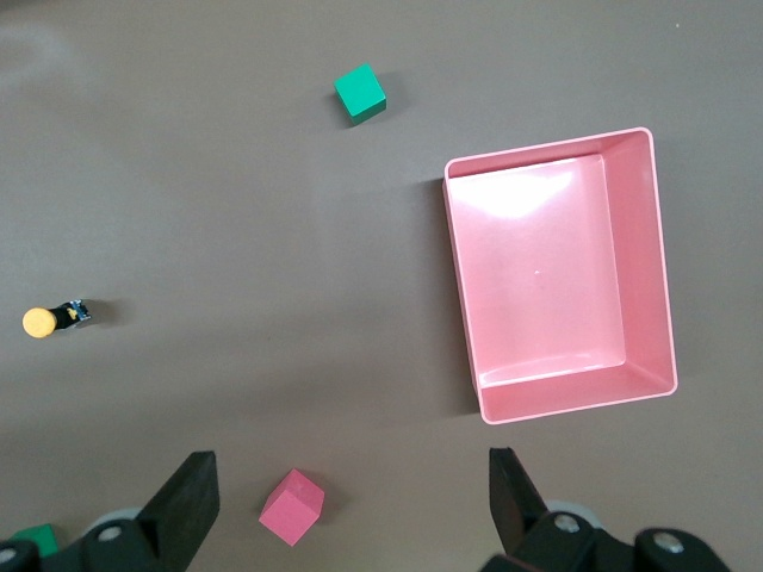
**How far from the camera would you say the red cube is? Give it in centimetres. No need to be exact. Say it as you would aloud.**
Sixty-two centimetres

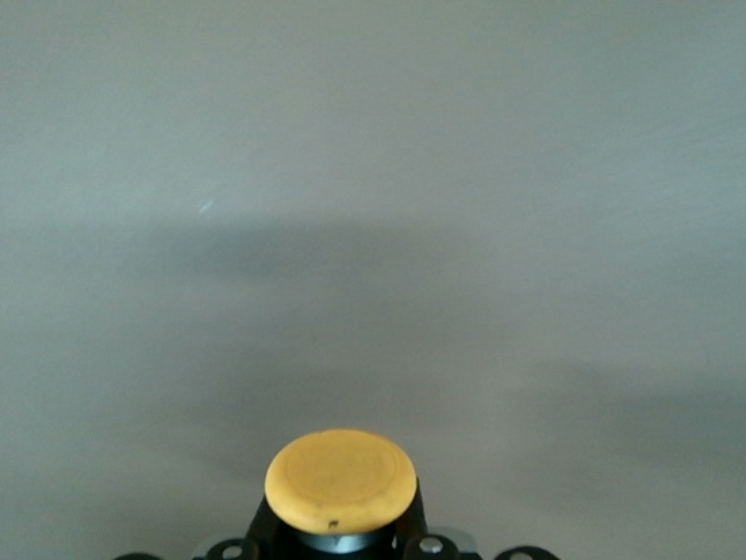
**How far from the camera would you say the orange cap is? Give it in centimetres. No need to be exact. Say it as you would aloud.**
Thirteen centimetres

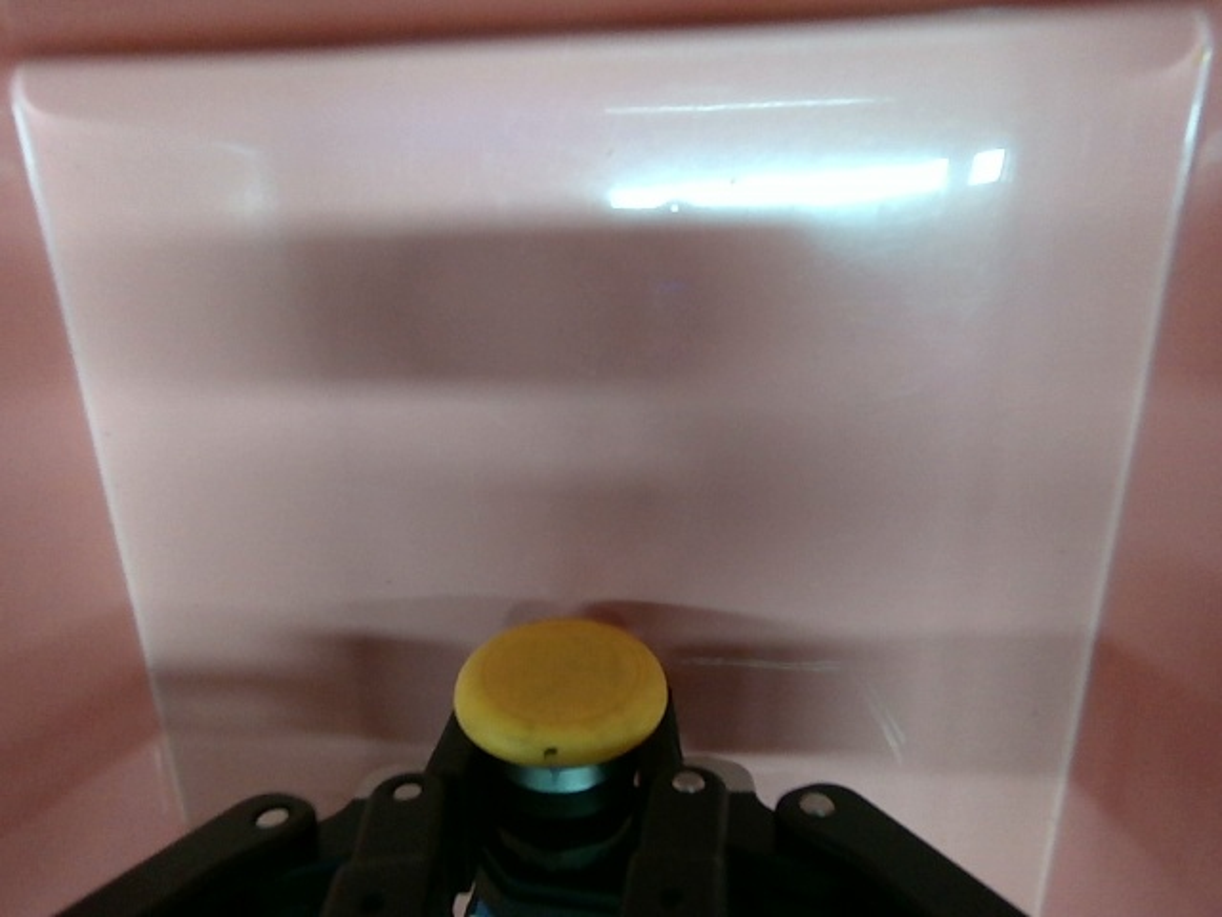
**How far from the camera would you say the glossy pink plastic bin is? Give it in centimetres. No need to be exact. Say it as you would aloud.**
Fifteen centimetres

